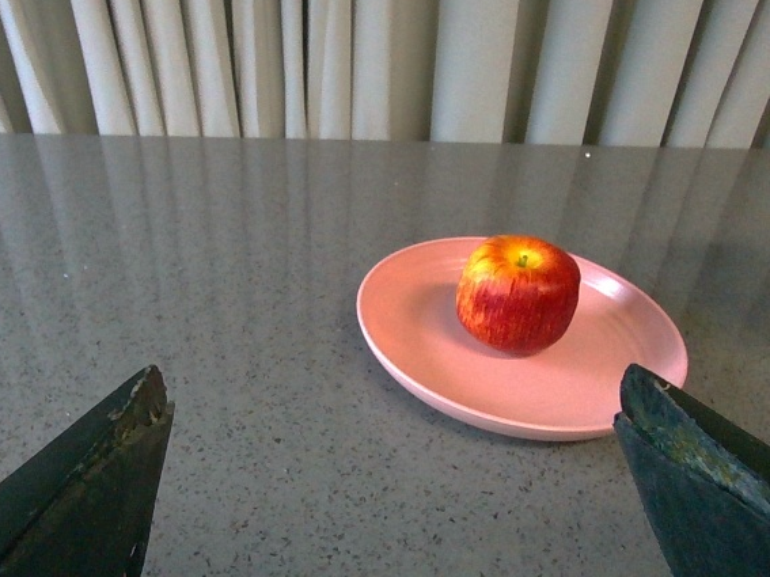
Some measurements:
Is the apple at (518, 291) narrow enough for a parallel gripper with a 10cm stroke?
Yep
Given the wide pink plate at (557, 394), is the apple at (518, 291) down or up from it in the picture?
Up
